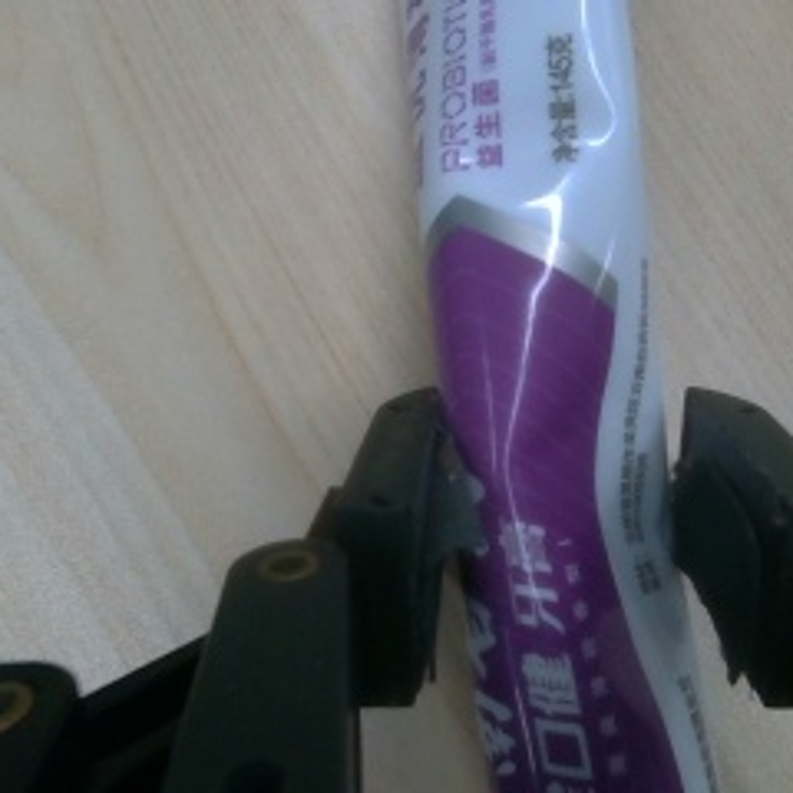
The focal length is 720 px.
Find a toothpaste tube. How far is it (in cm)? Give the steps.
Pixel: (527, 140)
Endpoints: (448, 407), (655, 383)
Size in the image = sqrt((655 - 448)^2 + (407 - 383)^2) = 208 px
True size ≈ 2.5 cm
Distance from the camera = focal length * true size / size in the image = 720 * 2.5 / 208 = 8.7 cm
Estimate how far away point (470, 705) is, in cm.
11.3
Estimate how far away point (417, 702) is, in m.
0.112
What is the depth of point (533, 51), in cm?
8.6
